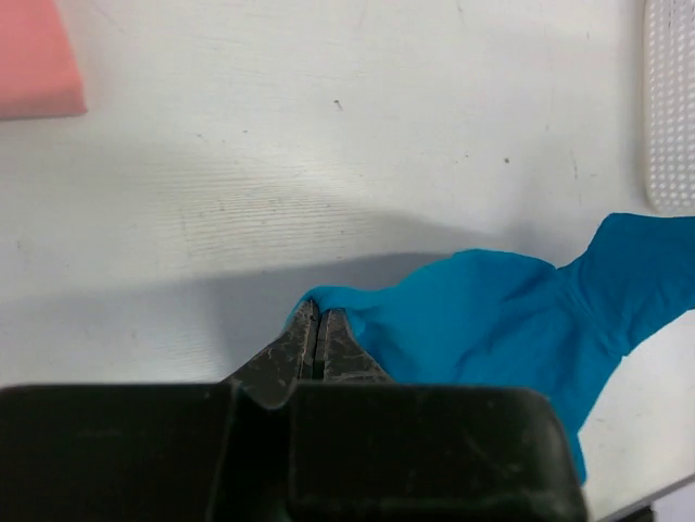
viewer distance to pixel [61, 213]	0.30m.
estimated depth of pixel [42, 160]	0.30m.
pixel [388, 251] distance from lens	0.42m.
